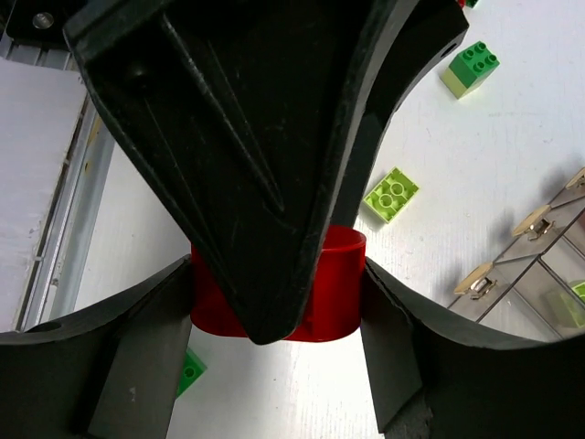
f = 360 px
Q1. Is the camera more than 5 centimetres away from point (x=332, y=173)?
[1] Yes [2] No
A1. [1]

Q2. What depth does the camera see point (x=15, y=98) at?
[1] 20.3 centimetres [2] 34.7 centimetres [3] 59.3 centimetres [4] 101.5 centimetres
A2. [2]

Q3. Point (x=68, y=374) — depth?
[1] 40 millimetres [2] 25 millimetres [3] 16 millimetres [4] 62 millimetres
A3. [4]

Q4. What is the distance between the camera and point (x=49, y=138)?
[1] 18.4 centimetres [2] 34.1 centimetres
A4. [2]

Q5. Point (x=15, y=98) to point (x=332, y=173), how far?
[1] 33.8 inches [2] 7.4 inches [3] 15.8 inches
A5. [3]

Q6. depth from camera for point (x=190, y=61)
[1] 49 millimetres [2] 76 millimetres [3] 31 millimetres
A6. [2]

